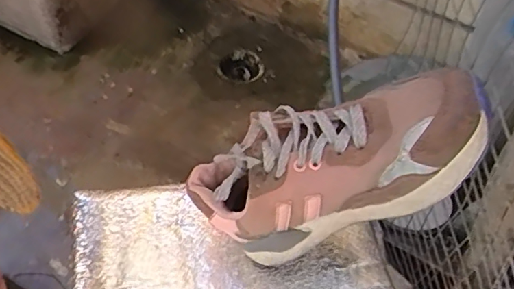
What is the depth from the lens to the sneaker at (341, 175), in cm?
36.5
